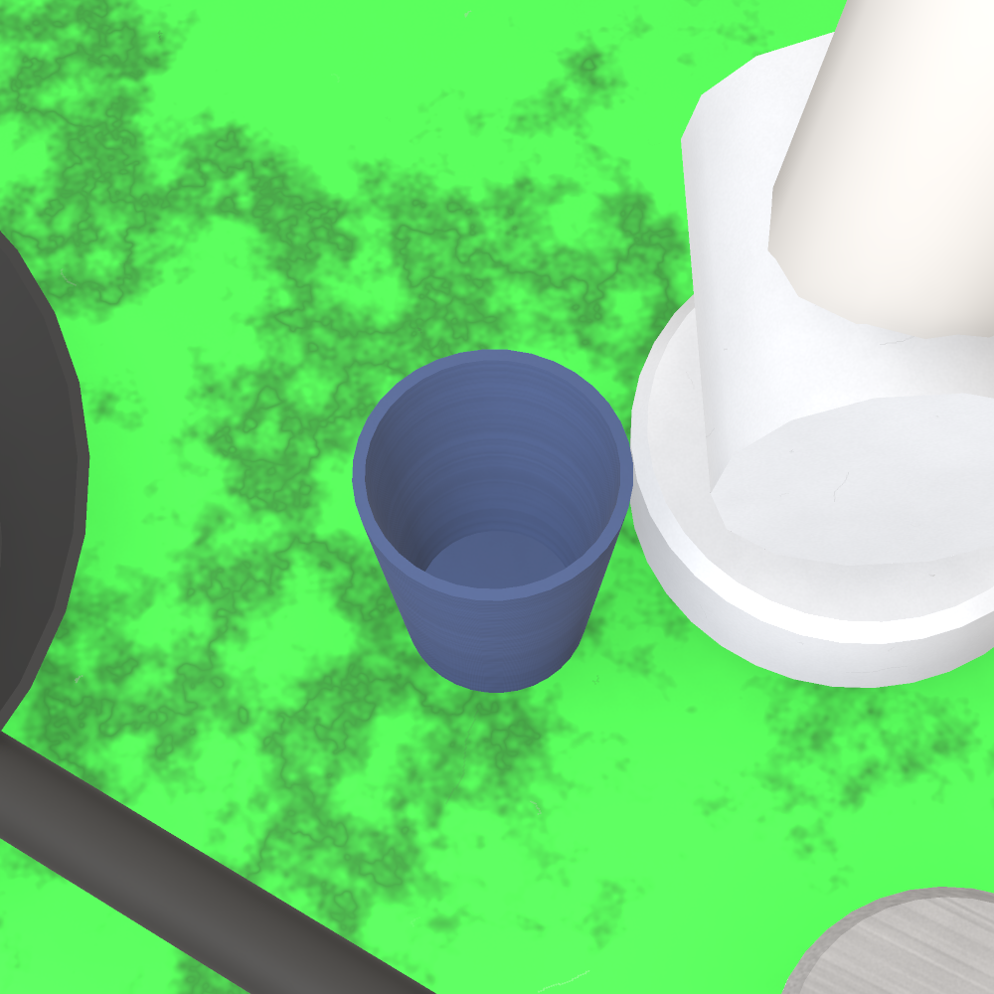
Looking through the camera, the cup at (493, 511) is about 0.89 metres away.
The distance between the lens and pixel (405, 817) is 0.87 metres.
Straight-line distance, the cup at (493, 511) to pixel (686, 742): 0.08 metres.
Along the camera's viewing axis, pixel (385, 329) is 0.93 metres out.
